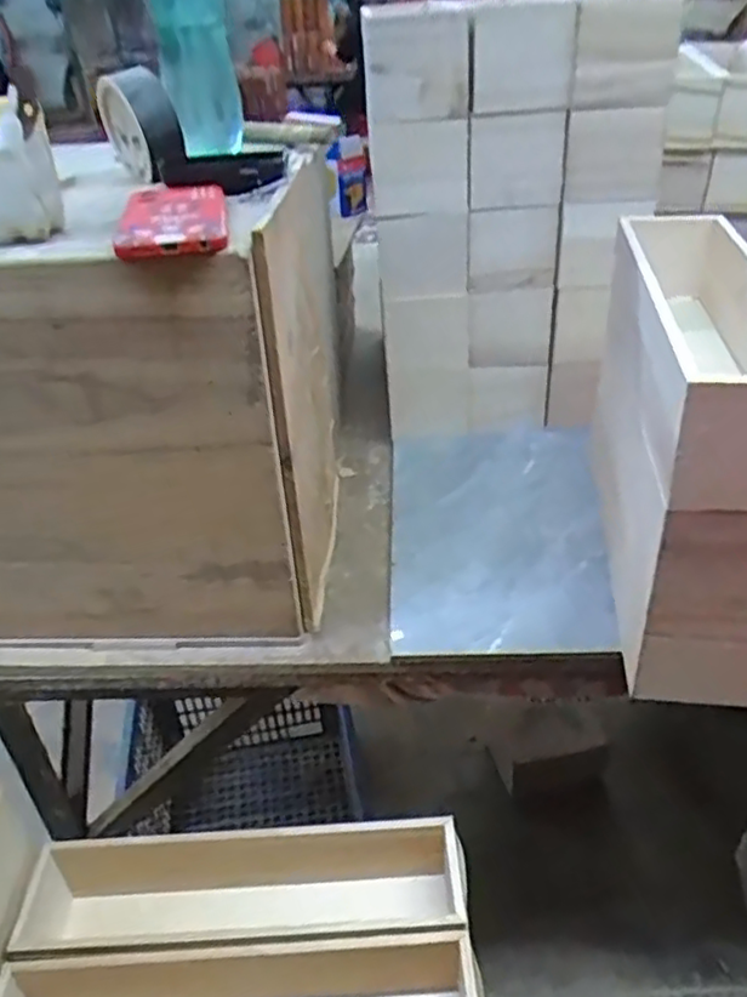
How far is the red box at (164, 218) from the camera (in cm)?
58.4
